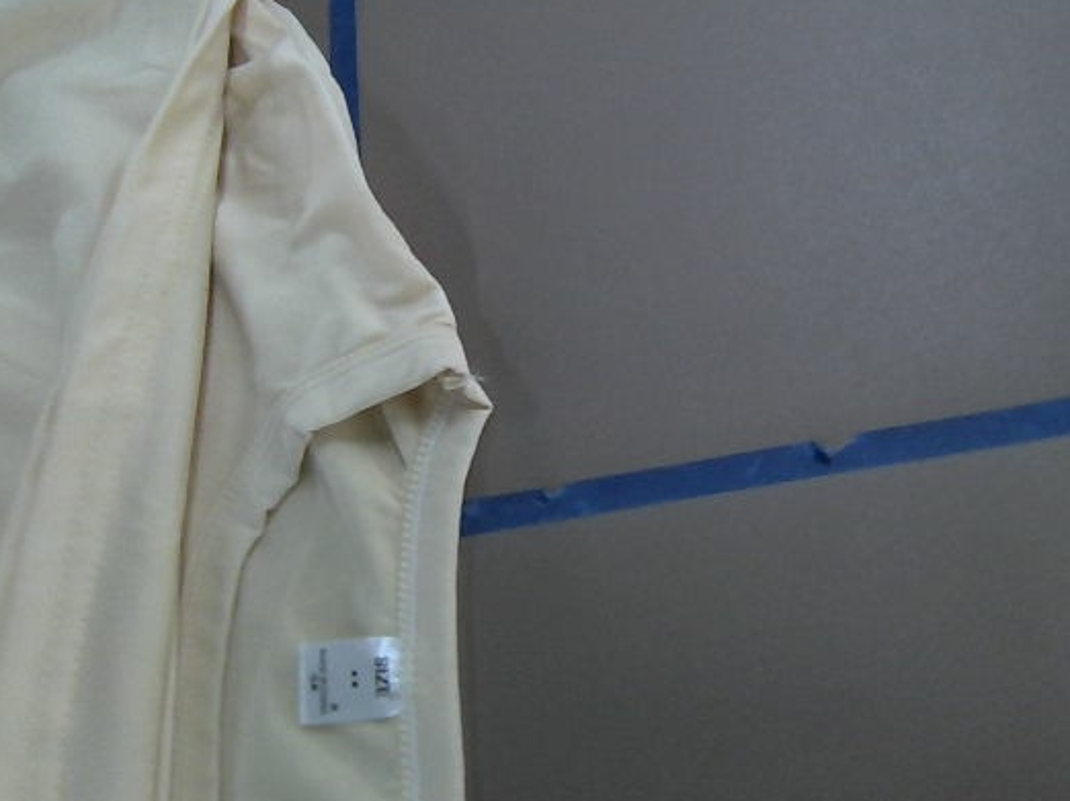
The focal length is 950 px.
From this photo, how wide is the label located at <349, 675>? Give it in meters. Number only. 0.026
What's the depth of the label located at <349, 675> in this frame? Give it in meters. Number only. 0.245
